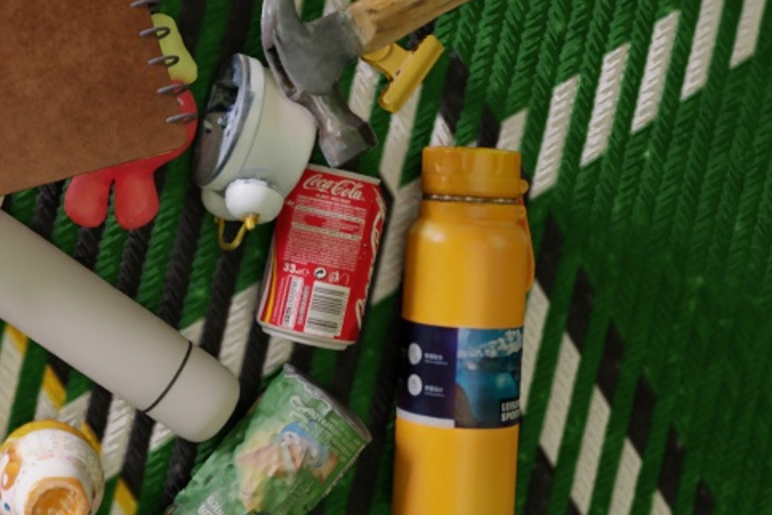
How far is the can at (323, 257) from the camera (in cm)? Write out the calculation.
Opposite edges: (346, 170), (304, 344)
Real size ≈ 10.9 cm
Size in the image = sqrt((346 - 304)^2 + (344 - 170)^2) = 179 px
Focal length ≈ 1470 px
Distance = focal length * real size / size in the image = 1470 * 10.9 / 179 = 89.5 cm
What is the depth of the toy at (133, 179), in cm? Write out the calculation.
Opposite edges: (173, 19), (72, 221)
Real size ≈ 13.5 cm
Size in the image = sqrt((173 - 72)^2 + (221 - 19)^2) = 226 px
Distance = focal length * real size / size in the image = 1470 * 13.5 / 226 = 87.8 cm
